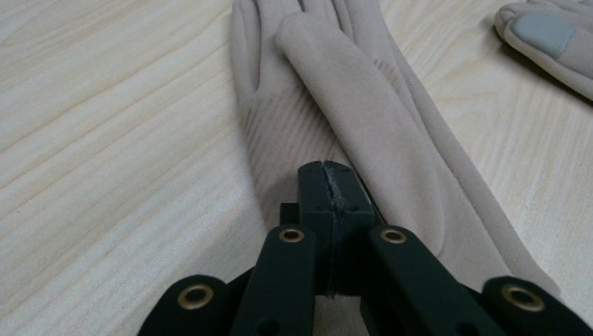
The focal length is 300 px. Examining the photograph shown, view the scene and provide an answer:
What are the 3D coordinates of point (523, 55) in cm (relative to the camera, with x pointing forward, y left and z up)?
(16.9, -12.8, 6.3)

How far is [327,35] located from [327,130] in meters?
0.05

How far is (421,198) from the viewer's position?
0.10m

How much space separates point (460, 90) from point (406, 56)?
0.03 metres

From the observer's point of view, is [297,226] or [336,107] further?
[336,107]

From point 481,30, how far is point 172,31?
6.76 inches

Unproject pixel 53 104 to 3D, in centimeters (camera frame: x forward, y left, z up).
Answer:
(12.5, 10.1, 2.7)

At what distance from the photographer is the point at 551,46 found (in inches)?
5.89

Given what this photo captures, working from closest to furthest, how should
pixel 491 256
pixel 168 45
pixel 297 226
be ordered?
pixel 297 226 → pixel 491 256 → pixel 168 45

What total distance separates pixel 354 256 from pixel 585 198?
0.406 ft

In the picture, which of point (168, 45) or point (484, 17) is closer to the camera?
point (168, 45)

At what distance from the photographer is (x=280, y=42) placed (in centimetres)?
12.4

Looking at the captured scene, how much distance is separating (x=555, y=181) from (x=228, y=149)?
14.4 cm

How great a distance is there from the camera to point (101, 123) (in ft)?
0.41

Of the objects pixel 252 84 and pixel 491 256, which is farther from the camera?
pixel 252 84

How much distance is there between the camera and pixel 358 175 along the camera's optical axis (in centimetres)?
10.5

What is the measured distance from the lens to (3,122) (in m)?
0.12

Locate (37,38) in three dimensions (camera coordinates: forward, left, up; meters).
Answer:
(0.139, 0.120, 0.060)

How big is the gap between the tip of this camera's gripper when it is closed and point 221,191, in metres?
0.04

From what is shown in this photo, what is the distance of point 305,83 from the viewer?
11.6cm

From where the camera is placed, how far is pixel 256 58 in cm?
13.4

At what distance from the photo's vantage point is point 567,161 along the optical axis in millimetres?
139

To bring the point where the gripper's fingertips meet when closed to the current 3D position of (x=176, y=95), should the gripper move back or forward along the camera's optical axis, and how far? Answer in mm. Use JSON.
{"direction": "forward", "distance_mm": 20}

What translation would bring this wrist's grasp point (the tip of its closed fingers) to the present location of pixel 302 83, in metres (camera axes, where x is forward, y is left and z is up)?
(0.006, 0.007, 0.041)

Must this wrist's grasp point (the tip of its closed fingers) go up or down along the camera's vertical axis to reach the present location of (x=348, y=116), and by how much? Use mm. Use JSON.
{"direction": "up", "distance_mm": 26}

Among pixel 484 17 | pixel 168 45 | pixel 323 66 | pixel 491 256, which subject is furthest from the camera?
pixel 484 17

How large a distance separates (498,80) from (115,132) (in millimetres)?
186
